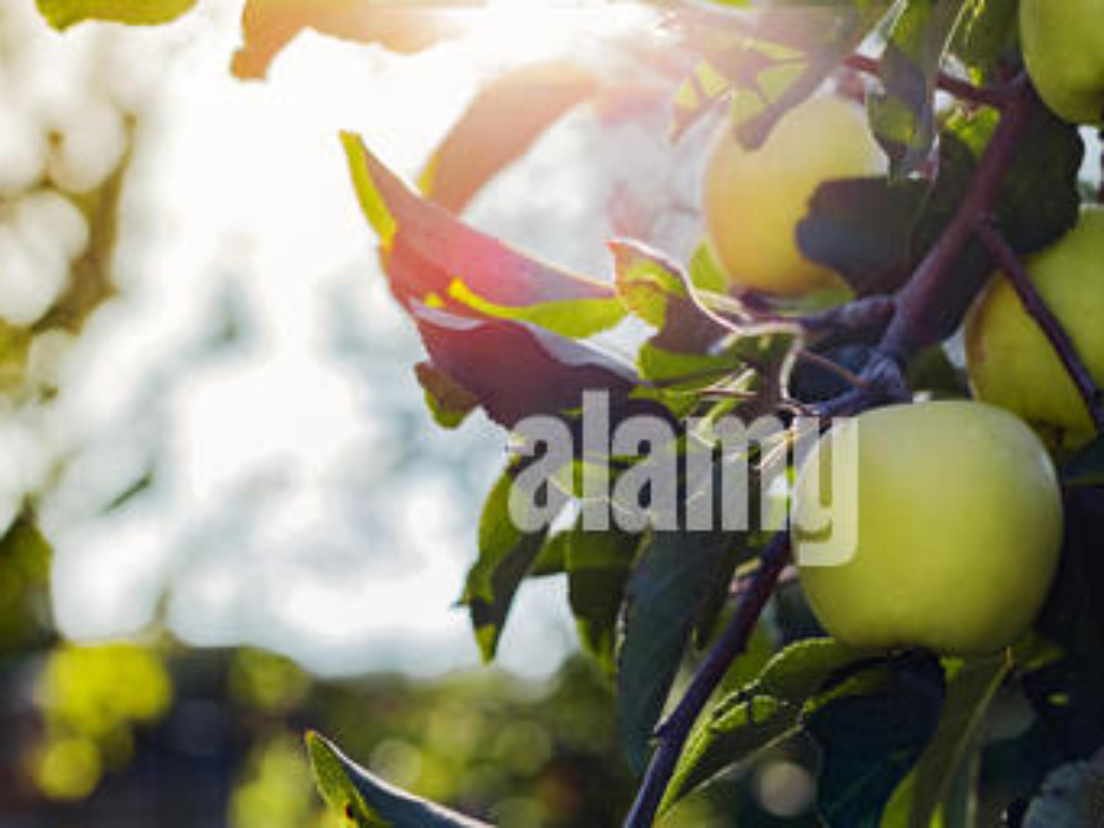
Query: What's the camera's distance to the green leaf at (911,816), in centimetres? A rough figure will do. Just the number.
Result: 64
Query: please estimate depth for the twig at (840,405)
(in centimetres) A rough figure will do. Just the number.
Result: 61
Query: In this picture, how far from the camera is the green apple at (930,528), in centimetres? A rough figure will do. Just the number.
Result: 59
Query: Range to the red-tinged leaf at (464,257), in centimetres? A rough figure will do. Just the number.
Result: 63
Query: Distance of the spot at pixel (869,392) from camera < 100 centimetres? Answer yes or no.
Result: yes
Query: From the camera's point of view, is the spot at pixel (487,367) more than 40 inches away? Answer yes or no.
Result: no
